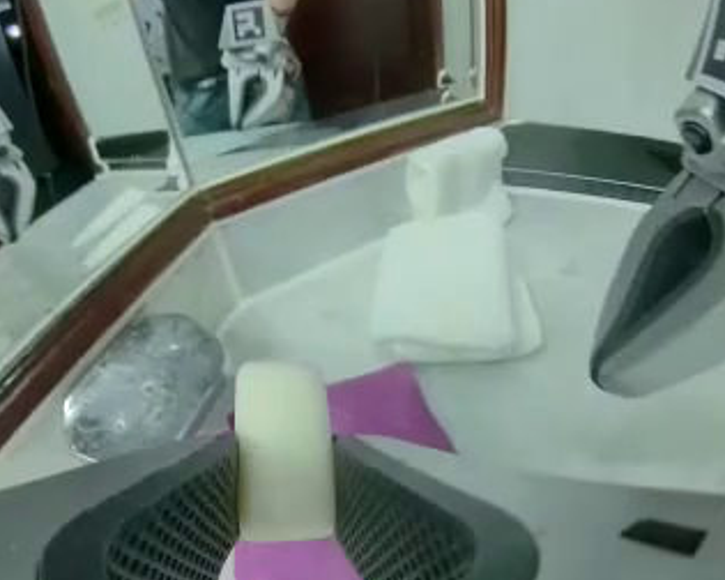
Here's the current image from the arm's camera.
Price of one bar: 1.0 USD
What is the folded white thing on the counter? It looks like a folded white towel or cloth.
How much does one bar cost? 1.0 USD
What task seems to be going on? The robot seems to be moving a bar of soap, perhaps to put it in a soap dish.
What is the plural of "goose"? Geese
Estimate, in the real 3D scene, the distance from the silvery soap dish at (139,380) to point (24,380). 67 mm or so.
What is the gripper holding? It is holding a pale, cream-coloured block with rounded corners that looks like a bar of soap.
